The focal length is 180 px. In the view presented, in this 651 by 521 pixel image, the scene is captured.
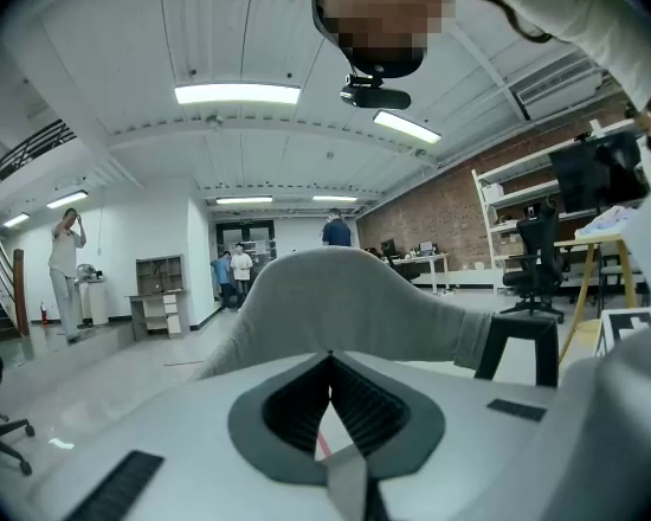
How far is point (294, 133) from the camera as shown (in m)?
2.082

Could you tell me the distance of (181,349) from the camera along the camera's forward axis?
5.439 feet

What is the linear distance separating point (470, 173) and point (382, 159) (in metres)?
1.731

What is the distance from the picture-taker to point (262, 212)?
444.3 centimetres

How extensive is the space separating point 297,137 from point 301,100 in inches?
28.56

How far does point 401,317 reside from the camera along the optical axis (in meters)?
0.330

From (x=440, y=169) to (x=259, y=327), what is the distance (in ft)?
13.969

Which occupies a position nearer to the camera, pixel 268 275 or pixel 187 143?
pixel 268 275

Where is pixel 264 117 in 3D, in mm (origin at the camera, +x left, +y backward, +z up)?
(799, -1905, 1888)

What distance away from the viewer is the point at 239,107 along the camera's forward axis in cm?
163.6

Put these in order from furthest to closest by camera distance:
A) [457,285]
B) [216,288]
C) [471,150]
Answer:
[216,288] > [457,285] > [471,150]

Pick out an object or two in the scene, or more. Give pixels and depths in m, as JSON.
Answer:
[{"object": "backrest", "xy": [349, 303], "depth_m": 0.347}]

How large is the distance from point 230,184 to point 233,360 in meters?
4.083

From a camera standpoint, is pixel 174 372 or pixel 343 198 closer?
pixel 174 372

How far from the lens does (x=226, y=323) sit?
280.2 centimetres

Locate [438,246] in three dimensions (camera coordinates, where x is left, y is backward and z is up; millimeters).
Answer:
(-2472, -3500, 304)

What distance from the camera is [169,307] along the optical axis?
6.596ft

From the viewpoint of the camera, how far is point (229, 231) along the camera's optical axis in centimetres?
419.9
